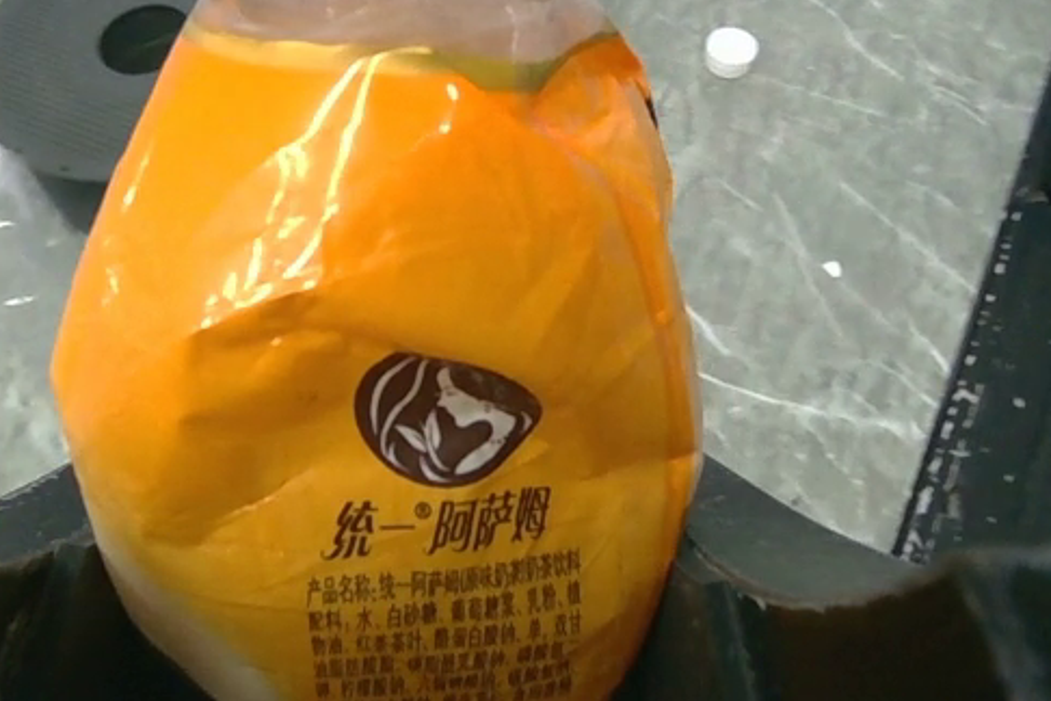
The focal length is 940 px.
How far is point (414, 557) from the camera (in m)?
0.07
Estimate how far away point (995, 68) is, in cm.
57.9
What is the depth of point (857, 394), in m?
0.47
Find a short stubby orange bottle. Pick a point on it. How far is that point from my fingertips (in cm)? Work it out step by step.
Where the fingertips would meet: at (428, 371), depth ~ 14.9 cm
Short stubby orange bottle: at (377, 390), depth ~ 6.1 cm
Ahead = object depth - fingertip depth = 6.1 - 14.9 = -8.8 cm
Right of the fingertips ~ 0.0 cm
Down from the fingertips ~ -0.9 cm
Total distance = sqrt(ahead**2 + right**2 + down**2) = sqrt((-8.8)**2 + 0.0**2 + (-0.9)**2) = 8.8 cm
